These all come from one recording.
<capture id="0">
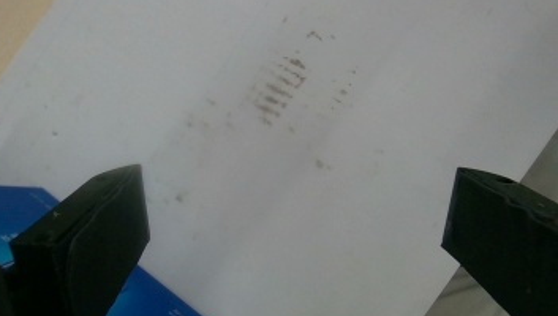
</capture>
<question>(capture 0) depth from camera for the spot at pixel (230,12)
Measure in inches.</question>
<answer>14.0 inches</answer>
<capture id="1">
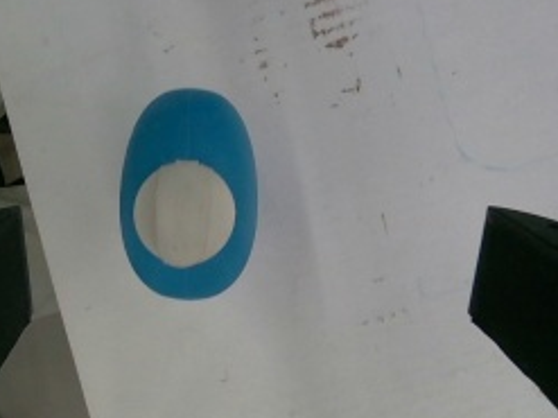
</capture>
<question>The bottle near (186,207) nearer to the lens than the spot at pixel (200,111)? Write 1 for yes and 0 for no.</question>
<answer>1</answer>
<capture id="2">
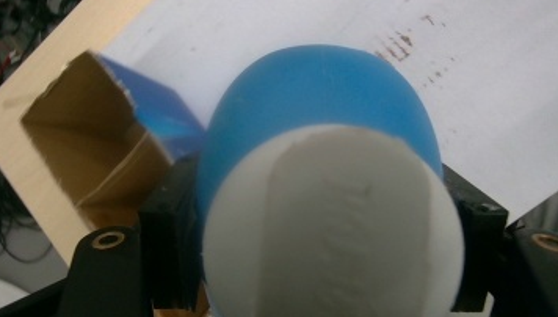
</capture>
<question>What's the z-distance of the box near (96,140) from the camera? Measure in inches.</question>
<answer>15.5 inches</answer>
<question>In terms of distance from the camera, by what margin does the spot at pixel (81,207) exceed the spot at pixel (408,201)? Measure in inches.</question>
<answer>9.1 inches</answer>
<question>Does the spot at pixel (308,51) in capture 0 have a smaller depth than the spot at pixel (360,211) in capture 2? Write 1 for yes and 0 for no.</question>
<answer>0</answer>
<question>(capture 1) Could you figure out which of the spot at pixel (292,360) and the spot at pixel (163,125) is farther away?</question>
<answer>the spot at pixel (292,360)</answer>
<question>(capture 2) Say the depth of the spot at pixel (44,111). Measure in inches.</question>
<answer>12.6 inches</answer>
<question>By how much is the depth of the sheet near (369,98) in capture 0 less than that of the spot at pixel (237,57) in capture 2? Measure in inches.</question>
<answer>3.8 inches</answer>
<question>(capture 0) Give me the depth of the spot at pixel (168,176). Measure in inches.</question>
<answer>13.5 inches</answer>
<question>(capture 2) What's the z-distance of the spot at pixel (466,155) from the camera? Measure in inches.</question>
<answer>15.5 inches</answer>
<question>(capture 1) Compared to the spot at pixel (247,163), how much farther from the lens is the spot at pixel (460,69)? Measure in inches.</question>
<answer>6.9 inches</answer>
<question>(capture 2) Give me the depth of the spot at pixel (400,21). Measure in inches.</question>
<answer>16.0 inches</answer>
